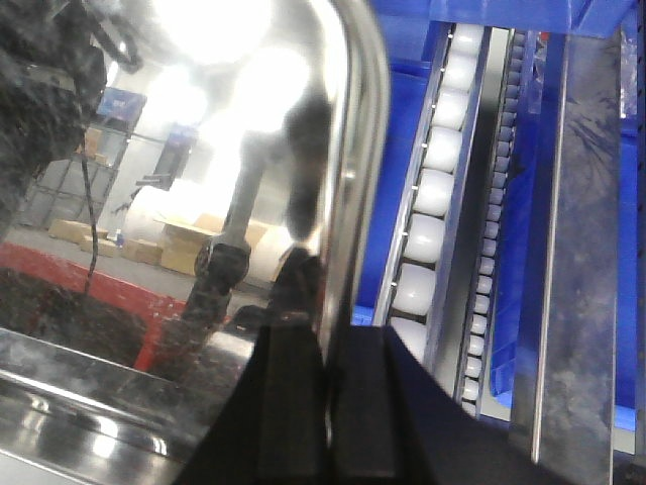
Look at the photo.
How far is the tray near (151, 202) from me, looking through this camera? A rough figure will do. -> About 0.18 metres
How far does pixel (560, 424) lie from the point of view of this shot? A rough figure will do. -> About 0.25 metres
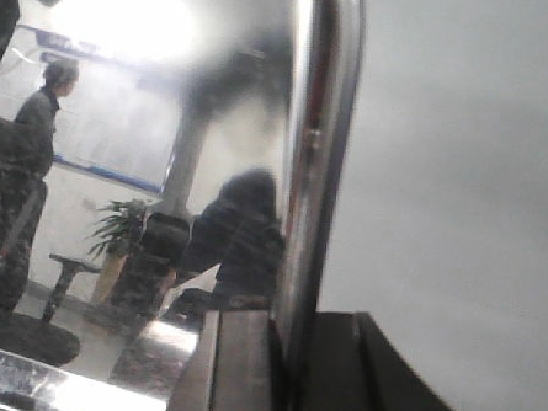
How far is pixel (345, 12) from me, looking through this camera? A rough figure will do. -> About 0.27 metres
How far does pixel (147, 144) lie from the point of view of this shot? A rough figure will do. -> About 0.20 metres
